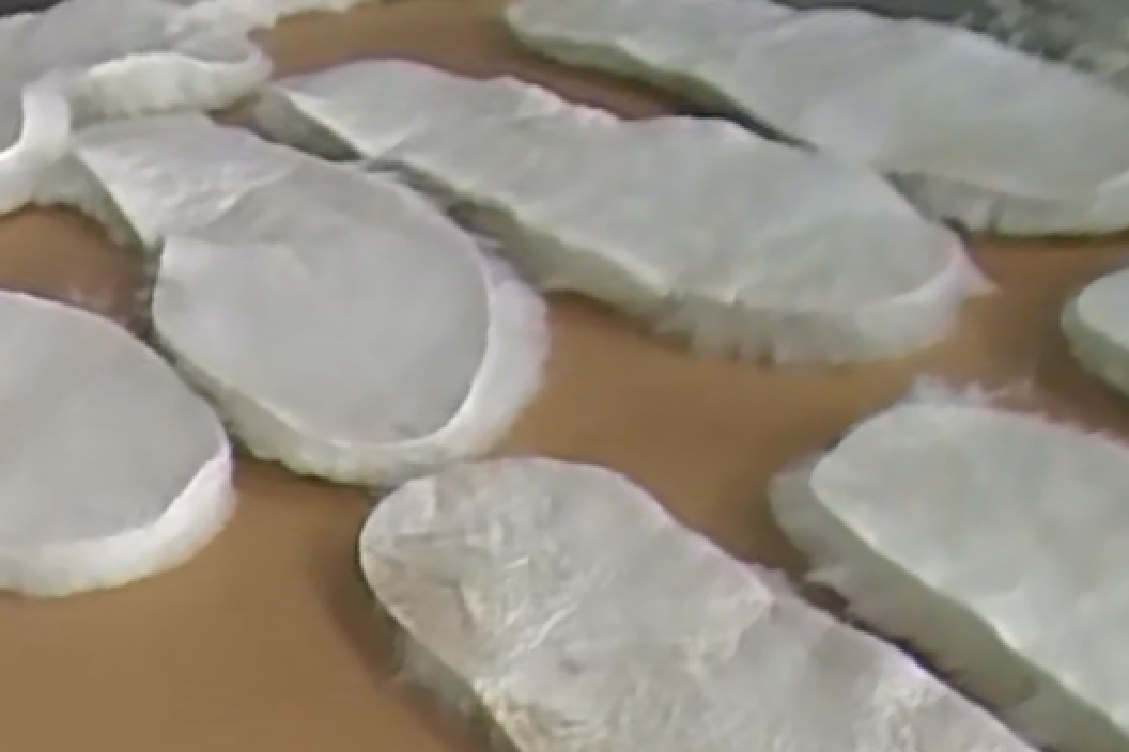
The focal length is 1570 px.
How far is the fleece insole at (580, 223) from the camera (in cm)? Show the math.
Edges: (269, 84), (952, 316)
Actual size ~ 23.3 cm
Size in the image = sqrt((952 - 269)**2 + (316 - 84)**2) = 721 px
Distance from the camera = focal length * actual size / size in the image = 1570 * 23.3 / 721 = 50.7 cm
